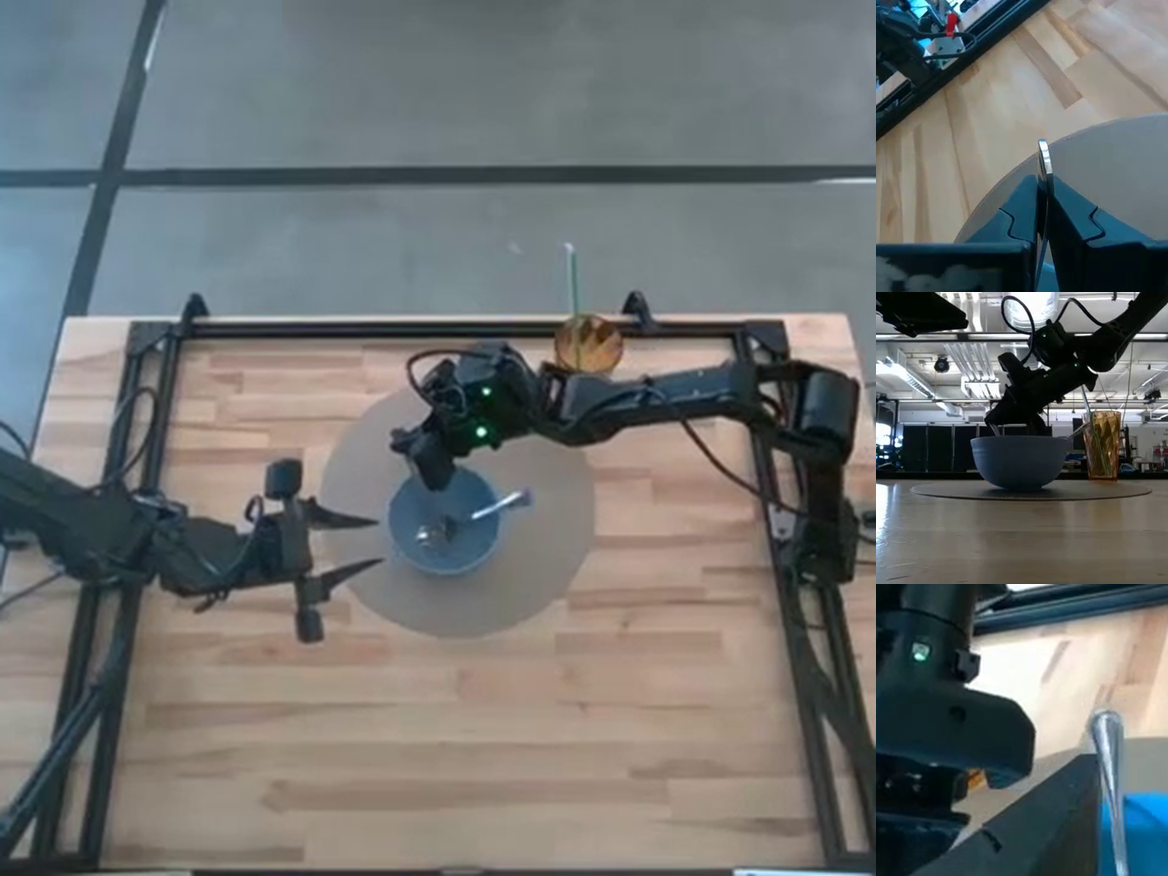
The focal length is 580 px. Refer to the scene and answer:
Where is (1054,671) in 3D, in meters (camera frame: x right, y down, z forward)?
(0.036, -0.062, 0.612)

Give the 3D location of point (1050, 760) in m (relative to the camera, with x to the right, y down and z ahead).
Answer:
(0.026, 0.025, 0.497)

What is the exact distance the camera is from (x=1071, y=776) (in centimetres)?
10.0

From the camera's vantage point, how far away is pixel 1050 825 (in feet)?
0.263

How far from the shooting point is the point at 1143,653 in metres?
0.568

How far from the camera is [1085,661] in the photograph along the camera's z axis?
0.603 meters

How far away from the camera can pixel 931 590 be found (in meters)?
0.263

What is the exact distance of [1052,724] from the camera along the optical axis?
538 mm

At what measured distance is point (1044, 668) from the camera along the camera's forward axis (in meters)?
0.622

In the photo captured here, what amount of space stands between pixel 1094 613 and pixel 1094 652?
0.278 feet

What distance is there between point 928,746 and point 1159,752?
29.1cm

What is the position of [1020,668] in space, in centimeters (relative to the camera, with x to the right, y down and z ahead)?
(0.1, -6.9, 64.3)

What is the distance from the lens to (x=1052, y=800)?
0.292 feet

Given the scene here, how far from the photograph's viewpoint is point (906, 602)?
26.0cm
